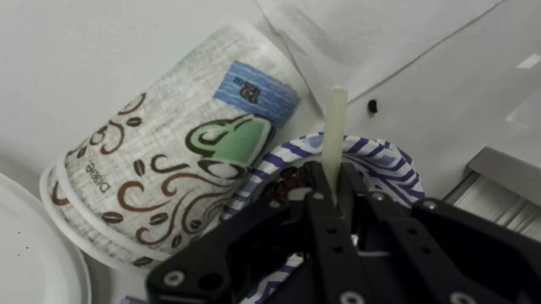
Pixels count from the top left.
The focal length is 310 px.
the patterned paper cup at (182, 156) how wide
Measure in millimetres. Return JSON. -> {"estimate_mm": 67}
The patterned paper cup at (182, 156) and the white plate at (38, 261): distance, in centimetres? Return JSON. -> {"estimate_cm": 17.2}
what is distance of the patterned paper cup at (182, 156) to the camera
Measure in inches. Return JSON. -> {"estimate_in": 5.5}
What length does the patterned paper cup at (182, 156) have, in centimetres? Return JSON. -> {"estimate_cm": 11.5}
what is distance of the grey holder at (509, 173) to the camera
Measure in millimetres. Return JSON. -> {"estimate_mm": 237}
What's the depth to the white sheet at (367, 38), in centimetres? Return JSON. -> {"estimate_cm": 20.9}
